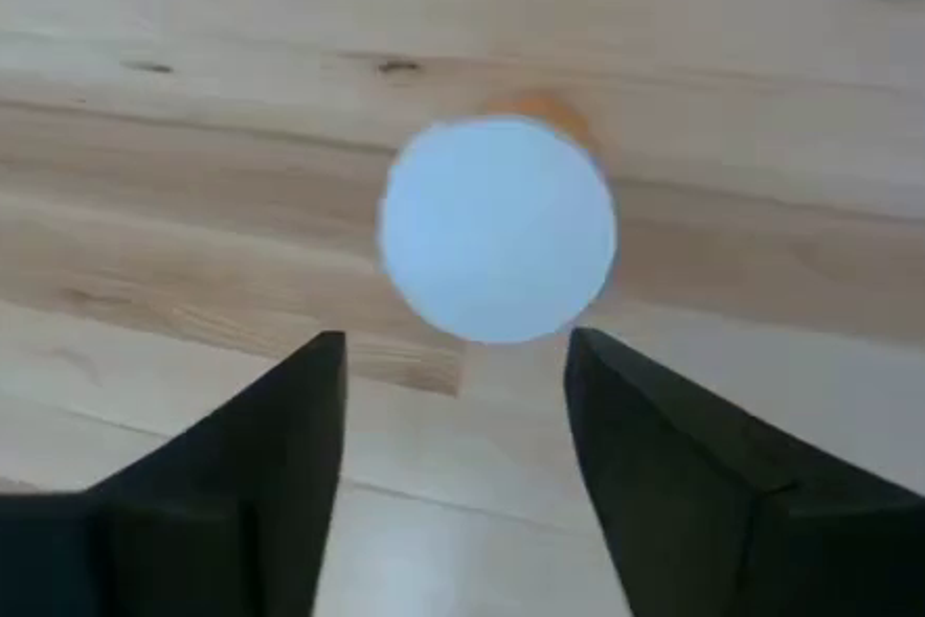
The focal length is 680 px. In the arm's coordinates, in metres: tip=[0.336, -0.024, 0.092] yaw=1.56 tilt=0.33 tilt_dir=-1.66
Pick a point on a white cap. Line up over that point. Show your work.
White cap: at (497, 210)
Spot straight below the gripper: (495, 300)
Error right in the picture: about 0.000 m
Error up in the picture: about 0.018 m
Picture right, in the arm's axes = (cos(yaw), sin(yaw)) = (cos(1.56), sin(1.56)) = (0.011, 1.000)
Picture up, in the arm's axes = (-sin(yaw), cos(yaw)) = (-1.000, 0.011)
Move = error right * picture right + error up * picture up = 0.000 * (0.011, 1.000) + 0.018 * (-1.000, 0.011) = (-0.018, 0.000) m
Goal = tip + move = (0.336, -0.024) + (-0.018, 0.000) = (0.318, -0.024) m
Length of the move = sqrt((-0.018)^2 + 0.000^2) = 0.018 m
Lined up already (within 0.02 m)? 0.018 < 0.02, so yes
